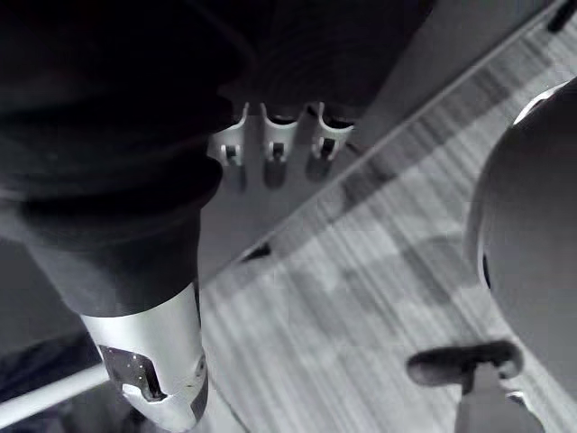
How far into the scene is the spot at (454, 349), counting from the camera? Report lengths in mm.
531
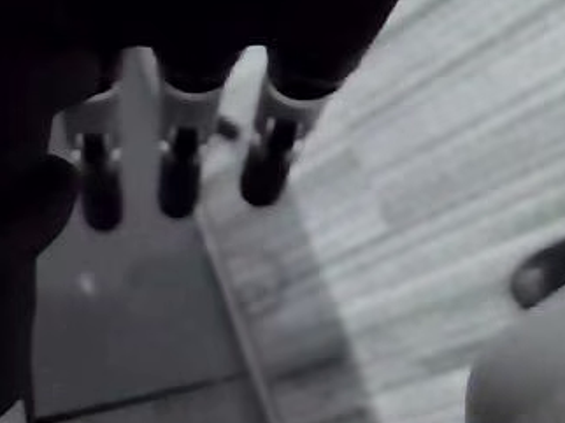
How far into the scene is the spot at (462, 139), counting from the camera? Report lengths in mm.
621
